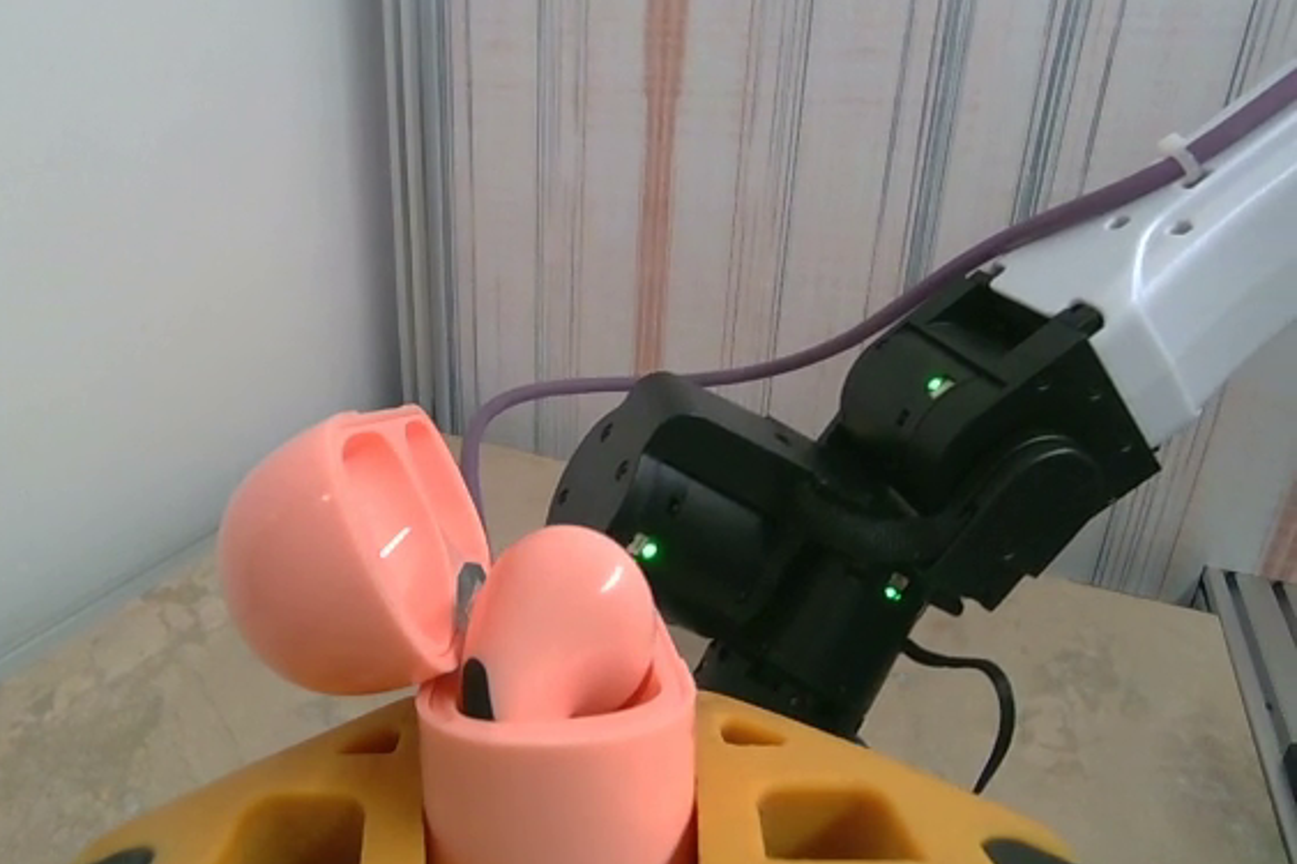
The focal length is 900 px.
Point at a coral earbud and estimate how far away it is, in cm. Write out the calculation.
Location: (563, 632)
Edges: (468, 623), (660, 623)
Apparent size = 660 - 468 = 192 px
Real size ≈ 1.6 cm
Depth = focal length * real size / apparent size = 900 * 1.6 / 192 = 7.5 cm
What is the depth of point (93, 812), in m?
0.472
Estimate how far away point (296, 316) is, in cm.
88.7
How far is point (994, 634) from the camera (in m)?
0.618
